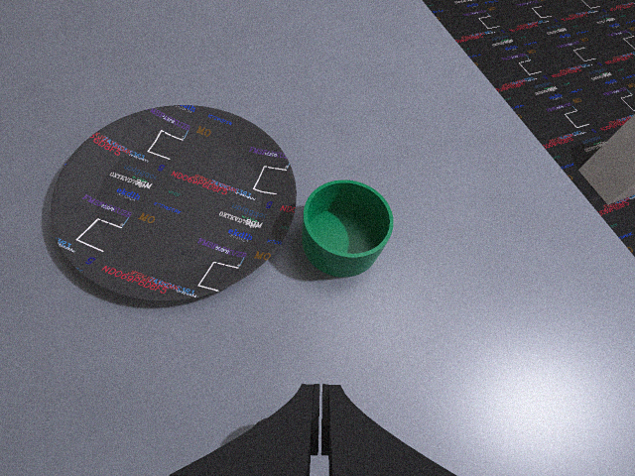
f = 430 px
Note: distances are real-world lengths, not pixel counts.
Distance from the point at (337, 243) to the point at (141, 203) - 19.2 centimeters
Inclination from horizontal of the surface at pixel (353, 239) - 0°
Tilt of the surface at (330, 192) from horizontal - 88°
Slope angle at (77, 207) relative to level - 20°
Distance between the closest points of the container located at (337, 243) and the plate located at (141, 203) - 1.0 centimeters
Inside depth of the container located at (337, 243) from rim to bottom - 4.2 centimeters
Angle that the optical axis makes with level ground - 60°
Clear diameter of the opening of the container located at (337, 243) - 7.4 centimeters
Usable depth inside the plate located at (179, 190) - 1.2 centimeters
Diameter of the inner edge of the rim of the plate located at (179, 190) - 21.9 centimeters
